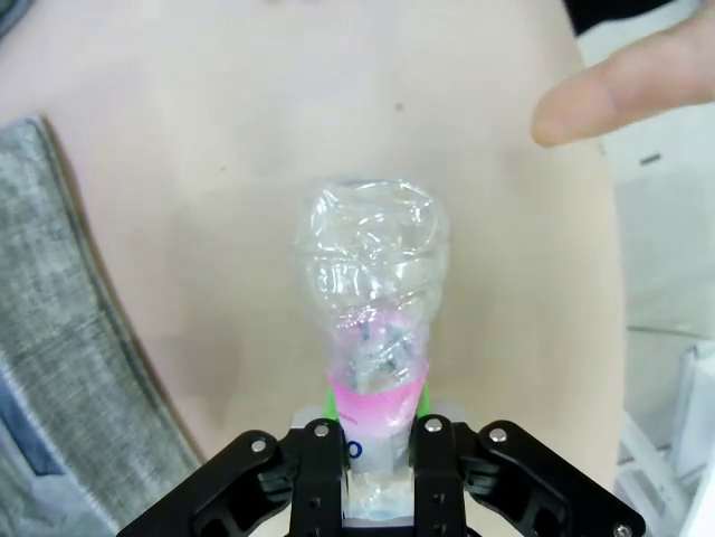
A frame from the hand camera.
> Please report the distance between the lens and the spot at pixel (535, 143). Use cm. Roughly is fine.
17 centimeters
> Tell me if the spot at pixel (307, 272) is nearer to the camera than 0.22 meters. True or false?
true
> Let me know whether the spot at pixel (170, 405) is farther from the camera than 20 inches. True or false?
false
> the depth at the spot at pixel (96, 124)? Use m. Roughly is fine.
0.18 meters
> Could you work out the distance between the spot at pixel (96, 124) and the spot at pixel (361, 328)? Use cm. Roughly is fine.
19 centimeters
